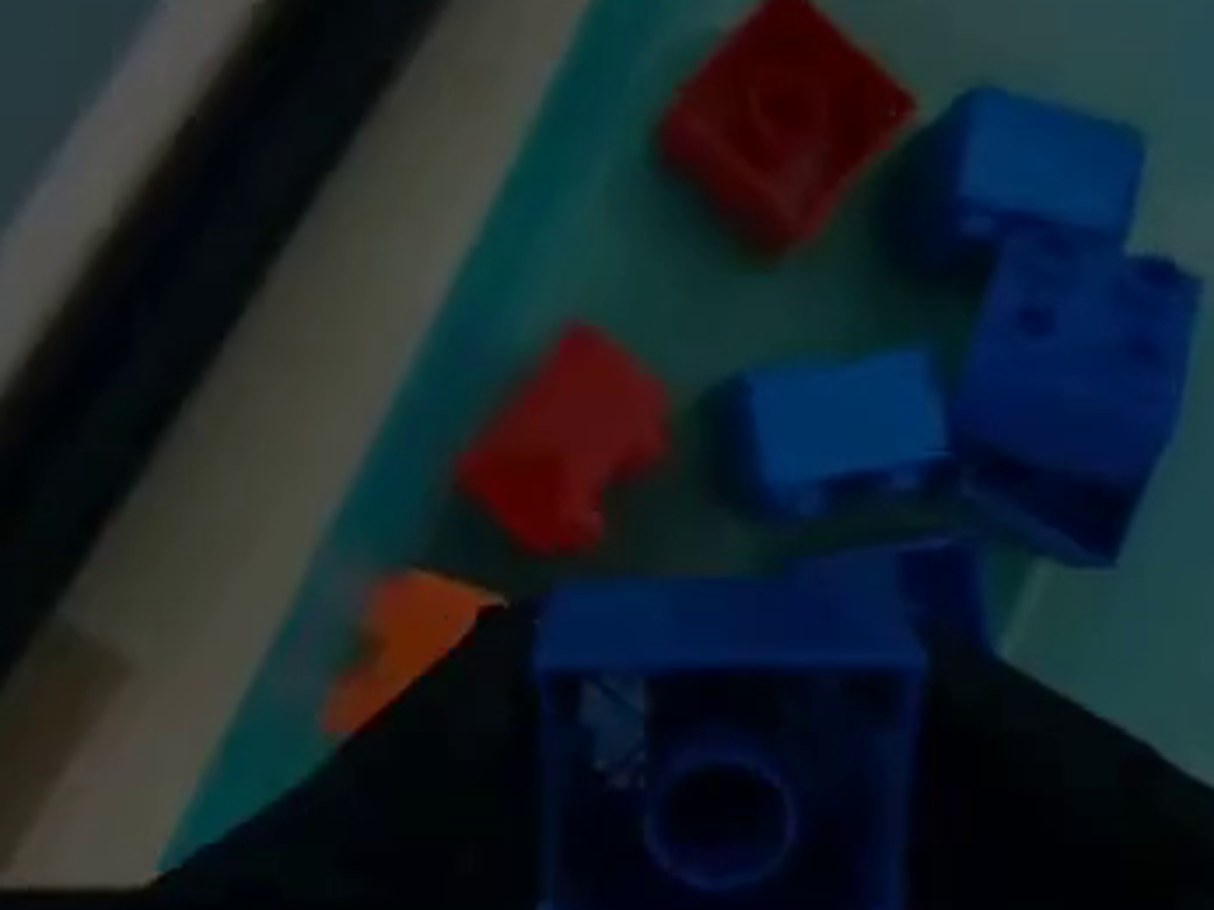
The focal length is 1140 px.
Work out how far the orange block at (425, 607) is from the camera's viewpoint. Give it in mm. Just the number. 170
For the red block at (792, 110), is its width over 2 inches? Nope.
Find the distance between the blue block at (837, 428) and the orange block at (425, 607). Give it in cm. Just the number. 6.9
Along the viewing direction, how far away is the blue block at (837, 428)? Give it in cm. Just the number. 17.8
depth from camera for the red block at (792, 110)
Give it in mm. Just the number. 190
